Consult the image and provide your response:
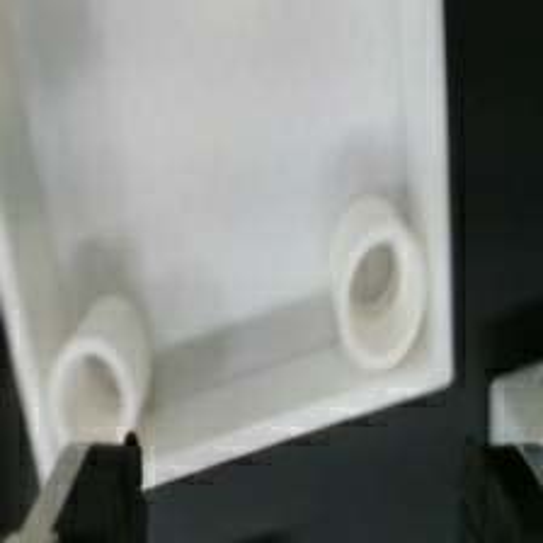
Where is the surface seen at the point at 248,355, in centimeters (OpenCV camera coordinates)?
(-1.2, 2.3, 17.7)

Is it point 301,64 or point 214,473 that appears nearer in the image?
point 301,64

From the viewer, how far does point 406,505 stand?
197 millimetres

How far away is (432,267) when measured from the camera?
16.1 cm

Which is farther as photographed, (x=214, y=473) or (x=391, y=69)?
(x=214, y=473)

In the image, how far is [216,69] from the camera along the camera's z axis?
155mm

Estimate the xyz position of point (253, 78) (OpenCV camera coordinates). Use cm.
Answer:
(-0.9, -4.3, 15.6)

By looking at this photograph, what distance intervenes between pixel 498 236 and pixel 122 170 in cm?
16.5

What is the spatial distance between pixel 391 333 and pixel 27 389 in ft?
0.476

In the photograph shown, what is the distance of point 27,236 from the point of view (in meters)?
0.150

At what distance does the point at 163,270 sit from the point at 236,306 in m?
0.033

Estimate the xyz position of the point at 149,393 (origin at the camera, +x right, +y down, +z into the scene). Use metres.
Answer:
(-0.059, 0.033, 0.179)

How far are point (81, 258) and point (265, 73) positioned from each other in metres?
0.091

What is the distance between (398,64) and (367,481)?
0.371 feet

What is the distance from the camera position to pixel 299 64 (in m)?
0.156

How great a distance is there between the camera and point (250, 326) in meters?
0.175

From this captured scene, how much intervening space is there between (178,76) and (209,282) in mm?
51

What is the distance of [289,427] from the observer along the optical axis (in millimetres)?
156

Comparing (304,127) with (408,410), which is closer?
(304,127)

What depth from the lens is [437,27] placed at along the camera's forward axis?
147mm

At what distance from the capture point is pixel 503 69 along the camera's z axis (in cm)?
15.9
